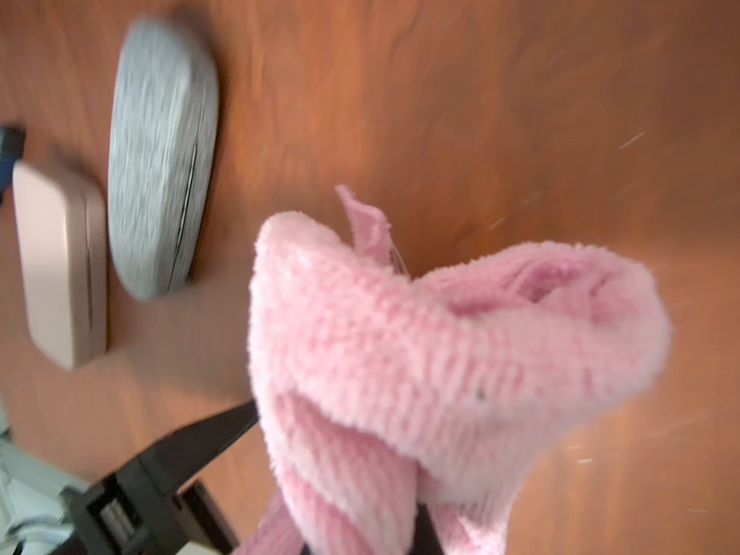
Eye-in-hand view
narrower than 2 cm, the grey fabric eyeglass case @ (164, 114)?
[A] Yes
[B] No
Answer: [B] No
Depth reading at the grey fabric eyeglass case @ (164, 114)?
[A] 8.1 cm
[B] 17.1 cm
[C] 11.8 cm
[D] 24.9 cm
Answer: [B] 17.1 cm
